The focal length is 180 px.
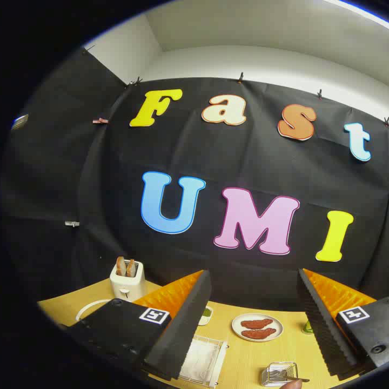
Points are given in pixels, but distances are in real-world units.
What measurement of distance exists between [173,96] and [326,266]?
53.45 inches

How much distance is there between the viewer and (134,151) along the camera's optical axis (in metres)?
0.915

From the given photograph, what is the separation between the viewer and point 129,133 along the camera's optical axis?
939 mm

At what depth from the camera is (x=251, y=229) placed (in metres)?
0.732

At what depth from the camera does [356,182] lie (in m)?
0.602

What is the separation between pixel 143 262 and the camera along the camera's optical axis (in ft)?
2.833

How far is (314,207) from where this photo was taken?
661mm

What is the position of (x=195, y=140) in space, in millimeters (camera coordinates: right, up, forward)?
(-8, 298, 830)

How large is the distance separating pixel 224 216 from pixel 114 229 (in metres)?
0.635

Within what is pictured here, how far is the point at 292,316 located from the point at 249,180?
759 millimetres

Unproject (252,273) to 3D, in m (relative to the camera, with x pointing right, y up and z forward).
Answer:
(0.242, -0.419, 0.712)

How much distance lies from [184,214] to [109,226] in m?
0.490

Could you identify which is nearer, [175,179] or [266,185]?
[266,185]

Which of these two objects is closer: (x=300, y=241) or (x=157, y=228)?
(x=300, y=241)

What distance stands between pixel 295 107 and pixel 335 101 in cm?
29.2

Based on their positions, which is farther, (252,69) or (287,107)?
(252,69)

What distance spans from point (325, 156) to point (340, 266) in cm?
66.9

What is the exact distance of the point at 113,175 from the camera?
3.086ft

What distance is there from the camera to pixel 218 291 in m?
0.743

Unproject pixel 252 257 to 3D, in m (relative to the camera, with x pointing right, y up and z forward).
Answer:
(0.243, -0.325, 0.722)

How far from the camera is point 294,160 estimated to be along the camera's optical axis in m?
0.701
